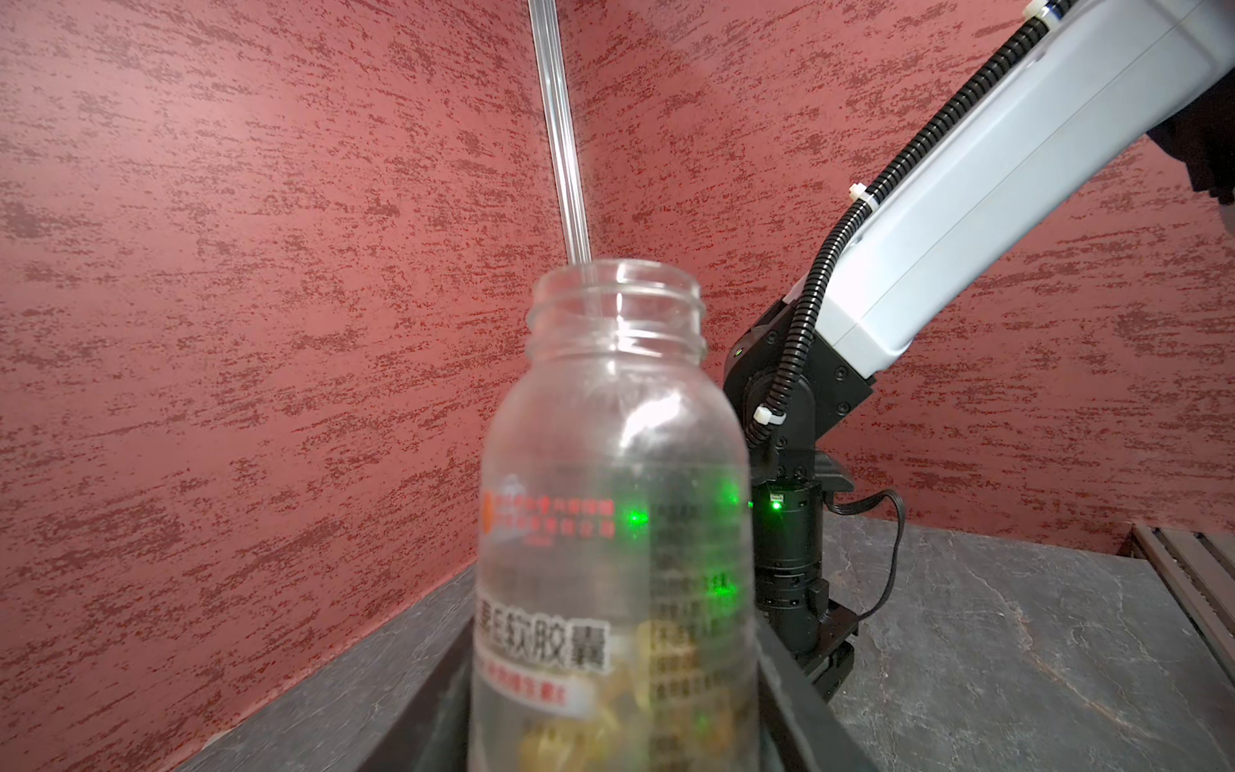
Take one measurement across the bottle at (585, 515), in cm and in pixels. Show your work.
Real span ≈ 4.4 cm
Edges: (480, 515), (749, 515)
Apparent span = 749 − 480 = 269 px
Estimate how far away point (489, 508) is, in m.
0.07
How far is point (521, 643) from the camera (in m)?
0.06
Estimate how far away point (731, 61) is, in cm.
62.4
